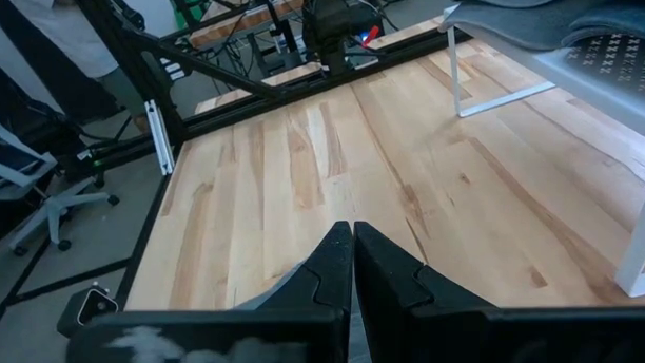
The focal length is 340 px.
Can you tell how far the spot at (581,178) is from the camera? Use inches. Leave out the unit.
=> 14.3
If I'm looking through this camera, how far away is the spot at (421,132)? Use inches. Leave out the unit.
=> 20.0
So how far away from us is the spot at (277,325) in this picture? Use inches. Leave out the unit.
=> 1.4
Which is farther away in this picture, the spot at (237,168) or the spot at (539,150)?
=> spot at (237,168)
What's the z-distance of the spot at (221,274) from the camera? Use inches. Leave out the unit.
=> 16.5
